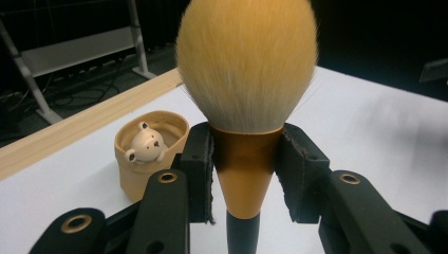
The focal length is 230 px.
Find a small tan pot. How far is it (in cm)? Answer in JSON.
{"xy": [164, 121], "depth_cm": 26.9}
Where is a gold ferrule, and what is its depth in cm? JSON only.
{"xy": [244, 150], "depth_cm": 8.6}
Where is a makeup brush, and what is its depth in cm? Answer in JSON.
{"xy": [246, 49], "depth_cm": 6.5}
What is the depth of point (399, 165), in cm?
31.9
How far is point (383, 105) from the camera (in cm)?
43.5
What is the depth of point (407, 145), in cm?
35.2
